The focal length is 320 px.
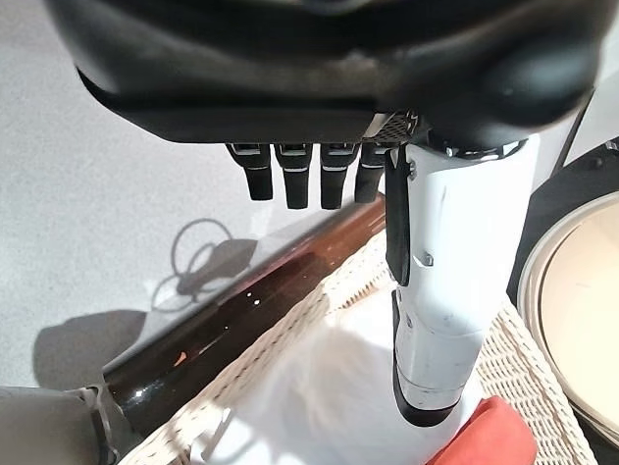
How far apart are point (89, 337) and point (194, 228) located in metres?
0.22

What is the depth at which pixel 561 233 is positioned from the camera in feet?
1.14

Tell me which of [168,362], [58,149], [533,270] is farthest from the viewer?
[58,149]

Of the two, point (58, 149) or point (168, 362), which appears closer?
point (168, 362)

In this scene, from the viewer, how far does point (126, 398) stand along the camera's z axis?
0.620 ft

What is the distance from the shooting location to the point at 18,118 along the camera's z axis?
50.6cm

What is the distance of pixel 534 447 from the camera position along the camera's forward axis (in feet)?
0.88

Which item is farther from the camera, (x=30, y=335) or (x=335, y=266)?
(x=30, y=335)

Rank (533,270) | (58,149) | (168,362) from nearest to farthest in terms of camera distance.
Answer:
(168,362), (533,270), (58,149)

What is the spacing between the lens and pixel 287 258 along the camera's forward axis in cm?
25.1

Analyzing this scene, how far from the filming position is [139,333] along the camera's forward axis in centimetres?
49.4

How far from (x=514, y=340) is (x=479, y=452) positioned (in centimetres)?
9.1

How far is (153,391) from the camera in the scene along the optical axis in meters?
0.20

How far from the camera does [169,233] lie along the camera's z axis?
540 mm

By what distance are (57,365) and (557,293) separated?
66.7 cm

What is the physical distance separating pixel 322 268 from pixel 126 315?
387mm

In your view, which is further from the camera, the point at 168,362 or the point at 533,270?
the point at 533,270

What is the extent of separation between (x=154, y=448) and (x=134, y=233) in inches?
16.90

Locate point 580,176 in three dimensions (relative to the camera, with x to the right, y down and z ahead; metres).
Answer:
(0.312, -0.065, 0.357)

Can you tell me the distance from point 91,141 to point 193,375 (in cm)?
49.4

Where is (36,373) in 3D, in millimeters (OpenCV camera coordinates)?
(-373, 193, 443)

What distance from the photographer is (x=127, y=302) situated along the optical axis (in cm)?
49.8

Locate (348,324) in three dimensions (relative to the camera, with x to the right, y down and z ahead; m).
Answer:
(0.025, 0.059, 0.206)
